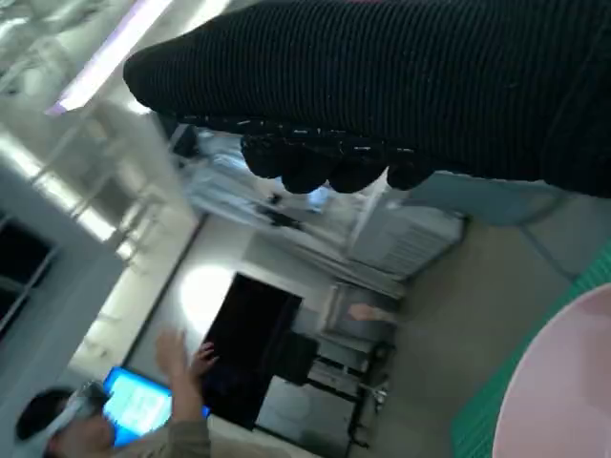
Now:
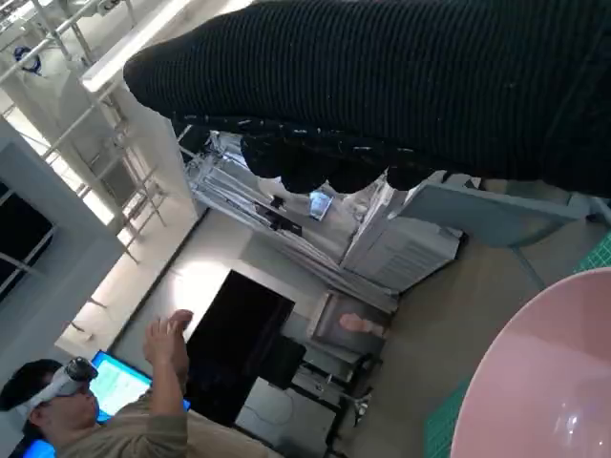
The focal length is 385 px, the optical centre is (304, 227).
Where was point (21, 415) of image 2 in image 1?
[39, 444]
